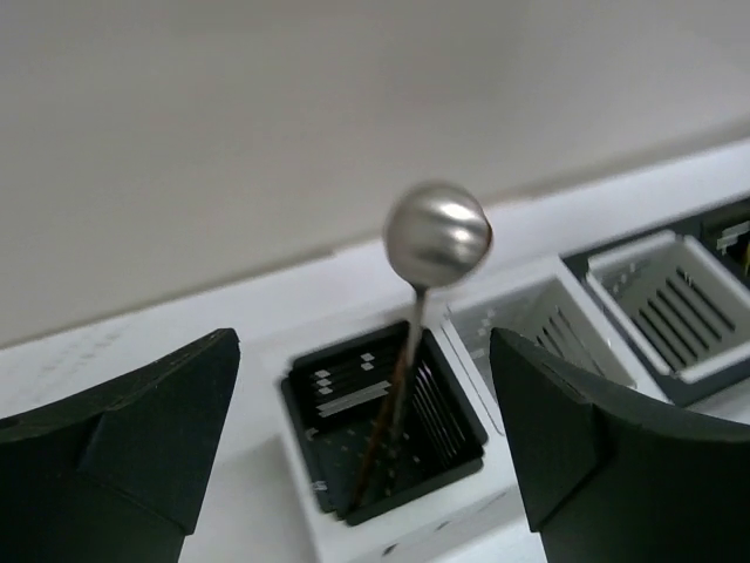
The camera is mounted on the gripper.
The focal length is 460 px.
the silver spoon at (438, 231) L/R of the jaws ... Right
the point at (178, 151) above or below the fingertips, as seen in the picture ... Above
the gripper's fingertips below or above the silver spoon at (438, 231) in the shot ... Below
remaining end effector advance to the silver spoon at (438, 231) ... 7.3 centimetres
